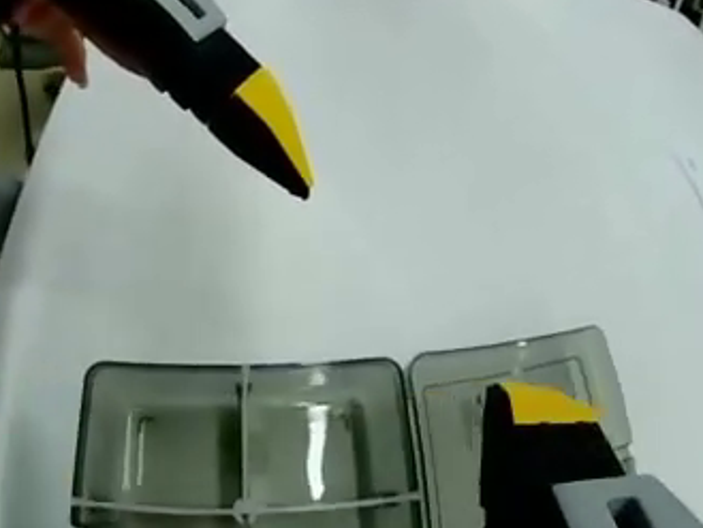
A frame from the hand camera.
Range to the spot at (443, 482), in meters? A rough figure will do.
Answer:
0.16 meters.
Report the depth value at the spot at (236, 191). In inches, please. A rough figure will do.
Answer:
10 inches.
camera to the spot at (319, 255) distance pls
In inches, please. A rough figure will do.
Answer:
9 inches.
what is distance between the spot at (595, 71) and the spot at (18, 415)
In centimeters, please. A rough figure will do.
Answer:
58 centimeters.
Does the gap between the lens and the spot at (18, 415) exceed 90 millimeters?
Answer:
Yes.
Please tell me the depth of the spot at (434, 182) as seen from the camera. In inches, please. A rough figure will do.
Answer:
11 inches.
